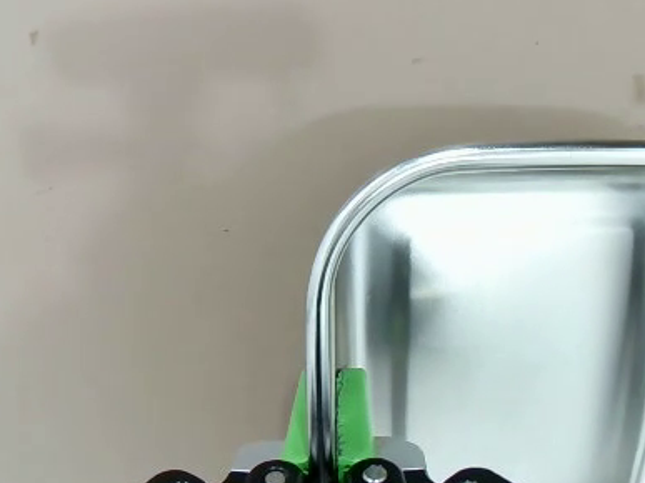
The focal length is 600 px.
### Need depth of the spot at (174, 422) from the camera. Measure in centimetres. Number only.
19.7

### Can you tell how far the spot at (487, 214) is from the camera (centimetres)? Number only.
17.2

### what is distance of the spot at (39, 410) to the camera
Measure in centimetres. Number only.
19.8

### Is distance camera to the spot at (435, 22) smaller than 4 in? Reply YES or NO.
NO.

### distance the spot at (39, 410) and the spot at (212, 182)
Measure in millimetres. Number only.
107

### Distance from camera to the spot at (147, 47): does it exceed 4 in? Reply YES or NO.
YES.

